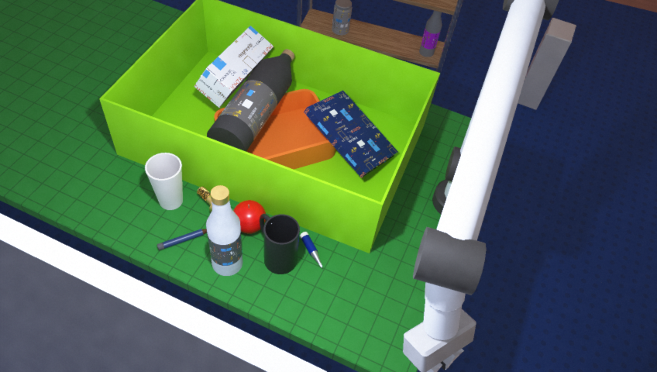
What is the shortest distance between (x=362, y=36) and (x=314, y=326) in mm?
1567

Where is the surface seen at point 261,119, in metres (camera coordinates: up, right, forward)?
(0.140, -0.142, 1.211)

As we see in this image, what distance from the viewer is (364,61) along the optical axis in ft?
4.357

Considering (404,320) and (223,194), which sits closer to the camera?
(223,194)

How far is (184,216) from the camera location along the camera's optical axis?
1190mm

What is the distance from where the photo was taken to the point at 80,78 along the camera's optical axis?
140.9 cm

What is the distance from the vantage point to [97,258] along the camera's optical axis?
1935 millimetres

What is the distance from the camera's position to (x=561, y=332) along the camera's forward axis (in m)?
1.911

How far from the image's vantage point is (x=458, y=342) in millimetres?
843

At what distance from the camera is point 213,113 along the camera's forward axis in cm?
137.1

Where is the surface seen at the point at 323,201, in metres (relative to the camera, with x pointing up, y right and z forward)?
(-0.031, -0.010, 1.103)

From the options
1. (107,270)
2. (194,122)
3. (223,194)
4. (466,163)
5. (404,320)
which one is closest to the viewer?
(107,270)

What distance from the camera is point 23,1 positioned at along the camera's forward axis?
5.158 feet

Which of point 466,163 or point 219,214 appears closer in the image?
point 466,163

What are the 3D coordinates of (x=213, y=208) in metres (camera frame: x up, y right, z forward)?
(-0.037, -0.195, 0.970)

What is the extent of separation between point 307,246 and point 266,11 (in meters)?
1.969

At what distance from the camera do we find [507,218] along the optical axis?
2.184 m

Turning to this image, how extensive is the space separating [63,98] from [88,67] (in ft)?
0.387

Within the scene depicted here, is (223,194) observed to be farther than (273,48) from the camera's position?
No

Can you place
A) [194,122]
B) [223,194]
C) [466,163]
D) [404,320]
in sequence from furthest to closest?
[194,122] > [404,320] > [223,194] > [466,163]

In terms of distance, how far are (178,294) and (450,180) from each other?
109.2cm

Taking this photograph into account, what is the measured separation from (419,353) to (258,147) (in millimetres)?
664

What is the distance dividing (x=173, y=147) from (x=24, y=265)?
672 millimetres
